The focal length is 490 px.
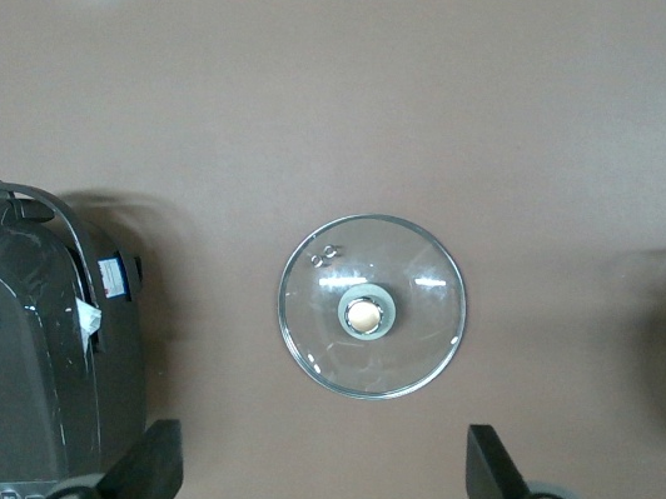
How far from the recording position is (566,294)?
0.58 metres

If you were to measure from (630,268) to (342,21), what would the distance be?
466 mm

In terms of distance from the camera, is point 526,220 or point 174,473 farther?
point 526,220

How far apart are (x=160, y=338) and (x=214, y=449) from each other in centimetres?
17.2

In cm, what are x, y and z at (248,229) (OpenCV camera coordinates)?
(-11.0, -2.6, 64.6)

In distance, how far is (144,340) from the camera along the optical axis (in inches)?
26.71

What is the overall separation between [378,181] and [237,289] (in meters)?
0.23

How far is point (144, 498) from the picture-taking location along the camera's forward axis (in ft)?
0.41

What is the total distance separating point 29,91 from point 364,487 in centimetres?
70.6

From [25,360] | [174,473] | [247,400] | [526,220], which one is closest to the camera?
[174,473]

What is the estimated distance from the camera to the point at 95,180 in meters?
0.68

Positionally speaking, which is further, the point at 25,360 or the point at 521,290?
the point at 521,290

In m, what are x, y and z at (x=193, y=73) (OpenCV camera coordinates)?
(-0.181, -0.230, 0.648)

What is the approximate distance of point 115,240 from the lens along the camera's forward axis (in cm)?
62.6

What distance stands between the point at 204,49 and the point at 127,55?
0.355 feet

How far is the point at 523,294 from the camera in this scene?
59.1 cm

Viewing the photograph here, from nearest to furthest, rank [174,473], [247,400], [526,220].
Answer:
[174,473], [526,220], [247,400]

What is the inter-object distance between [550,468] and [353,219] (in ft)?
1.33

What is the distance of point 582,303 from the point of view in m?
0.58

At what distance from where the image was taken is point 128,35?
2.167ft

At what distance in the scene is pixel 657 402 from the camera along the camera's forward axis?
570mm

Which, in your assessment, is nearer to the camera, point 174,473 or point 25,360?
point 174,473

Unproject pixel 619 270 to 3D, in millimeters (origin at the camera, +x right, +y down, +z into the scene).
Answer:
(348, 26, 571)
